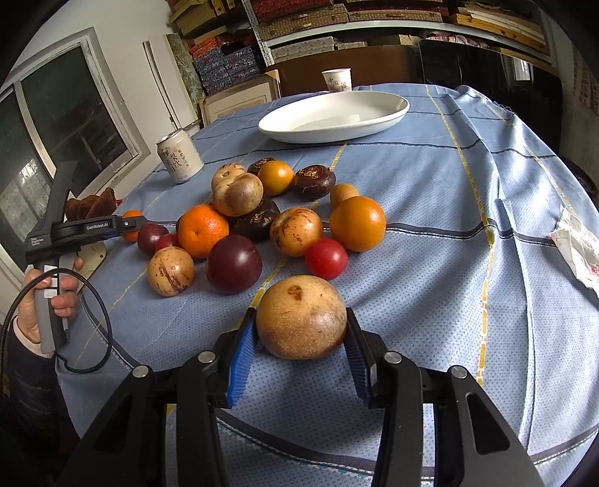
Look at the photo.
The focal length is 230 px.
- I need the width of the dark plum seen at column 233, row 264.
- It measures about 4.1 centimeters.
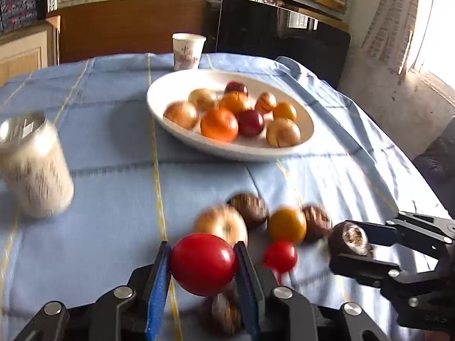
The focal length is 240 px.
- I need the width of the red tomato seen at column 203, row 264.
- It measures about 3.2 centimeters.
